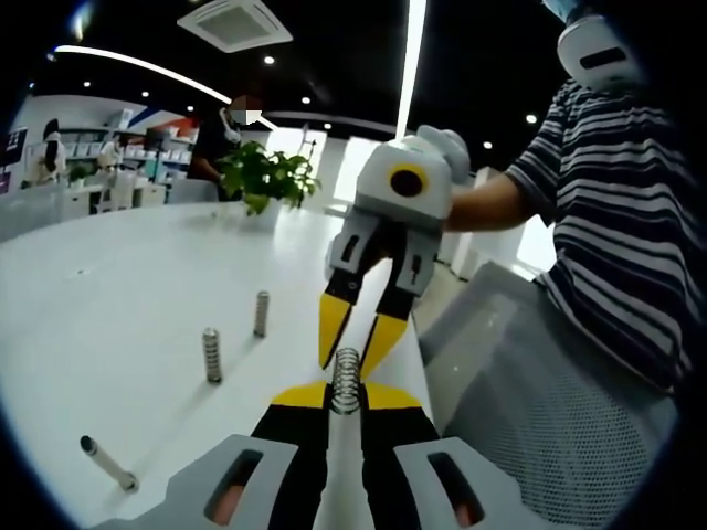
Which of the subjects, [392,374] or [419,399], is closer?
[419,399]

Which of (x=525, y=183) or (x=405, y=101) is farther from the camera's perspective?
(x=405, y=101)

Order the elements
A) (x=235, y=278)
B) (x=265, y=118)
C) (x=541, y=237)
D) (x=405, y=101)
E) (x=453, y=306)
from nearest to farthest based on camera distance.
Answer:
(x=453, y=306) < (x=235, y=278) < (x=405, y=101) < (x=541, y=237) < (x=265, y=118)

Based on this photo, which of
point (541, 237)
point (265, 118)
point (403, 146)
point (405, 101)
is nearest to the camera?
point (403, 146)

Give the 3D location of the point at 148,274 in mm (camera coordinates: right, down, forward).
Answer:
(-357, 1, 301)

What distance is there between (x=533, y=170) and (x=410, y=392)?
37.3cm

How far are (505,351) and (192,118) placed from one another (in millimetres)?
5852

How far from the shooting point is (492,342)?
0.25 metres

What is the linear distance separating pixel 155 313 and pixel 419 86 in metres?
3.67

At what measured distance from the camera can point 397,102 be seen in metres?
3.05

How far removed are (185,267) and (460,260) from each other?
182.65 inches

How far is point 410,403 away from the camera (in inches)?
3.11

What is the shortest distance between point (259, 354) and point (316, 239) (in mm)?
692

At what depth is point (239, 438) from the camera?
51 mm

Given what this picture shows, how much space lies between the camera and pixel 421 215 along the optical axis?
17.5 centimetres

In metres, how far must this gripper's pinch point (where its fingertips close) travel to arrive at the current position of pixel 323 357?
0.03

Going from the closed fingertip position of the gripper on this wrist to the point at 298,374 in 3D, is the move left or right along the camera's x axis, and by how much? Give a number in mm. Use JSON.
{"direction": "left", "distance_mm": 57}

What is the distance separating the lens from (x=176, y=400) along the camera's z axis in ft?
0.45

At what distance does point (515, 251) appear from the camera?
3411 millimetres

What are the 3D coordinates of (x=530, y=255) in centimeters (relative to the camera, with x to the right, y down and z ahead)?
(310.0, -31.6, 313.9)

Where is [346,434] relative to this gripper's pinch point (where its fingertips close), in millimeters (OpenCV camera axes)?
(-7, 78, 50)

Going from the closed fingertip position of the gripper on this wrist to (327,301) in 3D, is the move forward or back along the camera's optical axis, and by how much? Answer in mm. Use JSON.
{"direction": "forward", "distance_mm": 40}

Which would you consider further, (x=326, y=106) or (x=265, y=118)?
(x=265, y=118)

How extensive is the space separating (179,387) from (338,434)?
14.8cm

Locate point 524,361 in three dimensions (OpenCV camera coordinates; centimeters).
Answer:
(18.6, 9.4, 18.7)

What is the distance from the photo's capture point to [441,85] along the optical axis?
2.22 metres

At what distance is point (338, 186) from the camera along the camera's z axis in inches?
176.76
